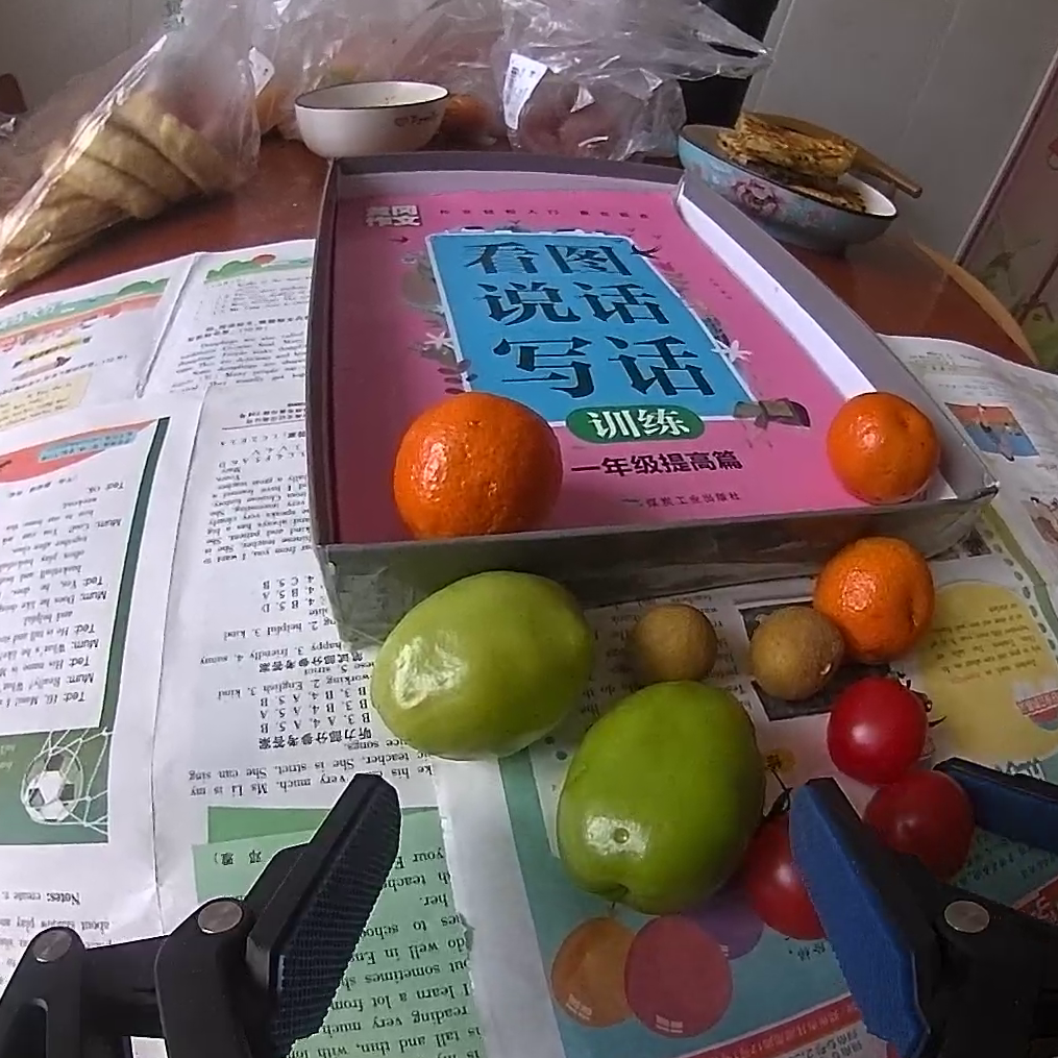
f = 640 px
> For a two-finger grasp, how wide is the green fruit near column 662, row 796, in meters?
About 0.041 m across.
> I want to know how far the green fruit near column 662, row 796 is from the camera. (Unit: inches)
4.7 in.
